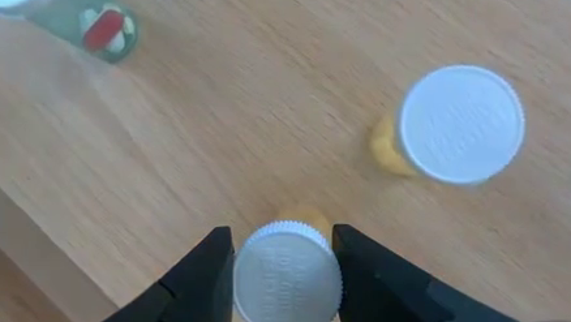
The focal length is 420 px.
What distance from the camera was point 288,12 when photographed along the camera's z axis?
155 mm

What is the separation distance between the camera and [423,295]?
7.2cm

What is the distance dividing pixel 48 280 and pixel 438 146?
1.040 ft

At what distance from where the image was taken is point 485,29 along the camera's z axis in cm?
15.3

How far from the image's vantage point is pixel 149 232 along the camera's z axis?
160 mm

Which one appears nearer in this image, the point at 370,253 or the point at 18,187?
the point at 370,253

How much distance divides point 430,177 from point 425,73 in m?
0.068

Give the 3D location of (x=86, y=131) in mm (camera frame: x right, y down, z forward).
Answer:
(-79, -12, 161)

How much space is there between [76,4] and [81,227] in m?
0.087

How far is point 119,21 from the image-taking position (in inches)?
5.85

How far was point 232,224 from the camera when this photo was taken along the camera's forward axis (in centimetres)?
15.6

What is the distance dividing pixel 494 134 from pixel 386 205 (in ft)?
0.204

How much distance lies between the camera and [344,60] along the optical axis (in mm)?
154

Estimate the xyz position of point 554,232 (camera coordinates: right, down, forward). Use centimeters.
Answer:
(9.1, 2.5, 15.2)

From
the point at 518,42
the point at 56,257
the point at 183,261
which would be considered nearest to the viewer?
the point at 183,261

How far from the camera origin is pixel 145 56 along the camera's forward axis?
15.7cm

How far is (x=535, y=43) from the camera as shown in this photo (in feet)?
0.502

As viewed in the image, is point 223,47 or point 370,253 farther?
point 223,47

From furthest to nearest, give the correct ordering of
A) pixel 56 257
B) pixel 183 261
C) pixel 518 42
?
pixel 56 257 → pixel 518 42 → pixel 183 261

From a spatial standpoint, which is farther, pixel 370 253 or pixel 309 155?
pixel 309 155

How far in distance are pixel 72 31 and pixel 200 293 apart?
102 mm

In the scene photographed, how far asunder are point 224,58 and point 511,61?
0.100 meters

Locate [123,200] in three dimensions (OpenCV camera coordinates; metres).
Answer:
(-0.064, 0.015, 0.160)
